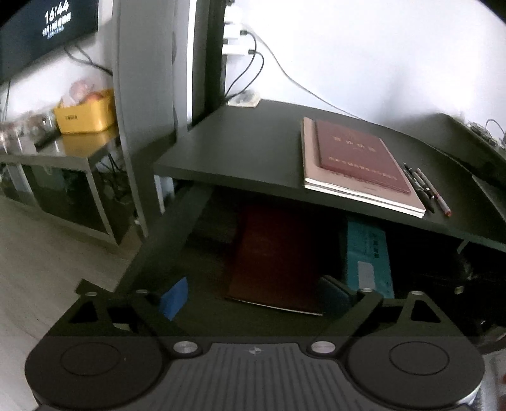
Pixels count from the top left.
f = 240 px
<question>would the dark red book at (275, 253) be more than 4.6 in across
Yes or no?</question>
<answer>yes</answer>
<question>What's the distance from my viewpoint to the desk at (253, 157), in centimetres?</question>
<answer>35.1 cm</answer>
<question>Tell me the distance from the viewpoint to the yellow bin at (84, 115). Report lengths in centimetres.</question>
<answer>57.1 cm</answer>
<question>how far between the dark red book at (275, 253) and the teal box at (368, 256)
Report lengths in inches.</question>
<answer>6.4 in</answer>
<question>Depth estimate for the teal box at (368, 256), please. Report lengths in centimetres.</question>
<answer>36.7 cm</answer>
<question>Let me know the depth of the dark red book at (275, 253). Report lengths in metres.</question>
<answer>0.399 m</answer>
